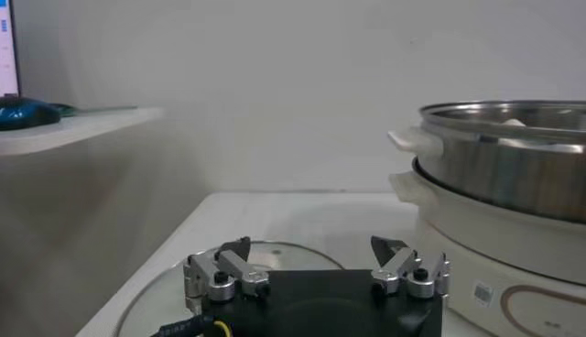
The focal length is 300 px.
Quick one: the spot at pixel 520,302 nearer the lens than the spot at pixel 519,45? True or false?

True.

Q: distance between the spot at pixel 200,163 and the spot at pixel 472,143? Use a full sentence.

The distance of the spot at pixel 200,163 from the spot at pixel 472,143 is about 59.2 cm.

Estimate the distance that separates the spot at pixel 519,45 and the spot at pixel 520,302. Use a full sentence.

A string stretched from the spot at pixel 519,45 to the spot at pixel 520,302 would measure 54.2 cm.

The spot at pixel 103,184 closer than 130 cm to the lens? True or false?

True.

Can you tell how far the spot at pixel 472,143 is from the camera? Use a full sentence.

In this image, the depth of the spot at pixel 472,143 is roughly 27.4 cm.

